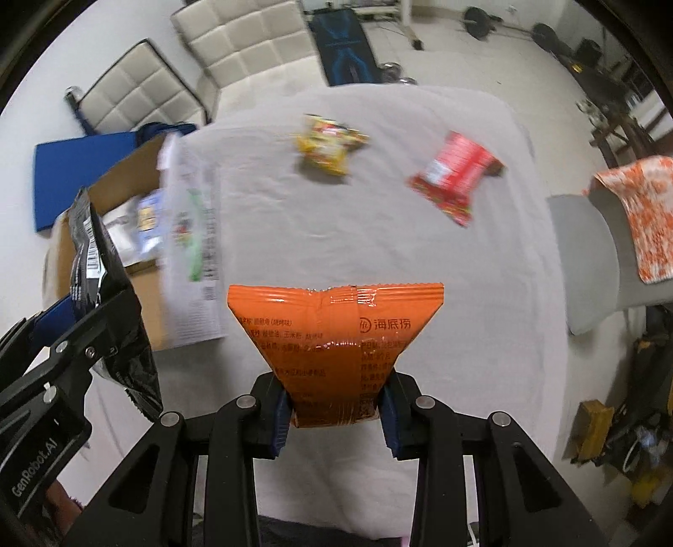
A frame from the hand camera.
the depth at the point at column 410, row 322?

8.3 cm

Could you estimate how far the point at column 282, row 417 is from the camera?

8.2 cm

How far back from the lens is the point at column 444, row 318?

27.5 cm

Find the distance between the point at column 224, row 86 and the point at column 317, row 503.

124.6 cm

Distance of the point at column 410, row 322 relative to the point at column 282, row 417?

5.5 cm

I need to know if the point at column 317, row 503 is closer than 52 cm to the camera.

yes

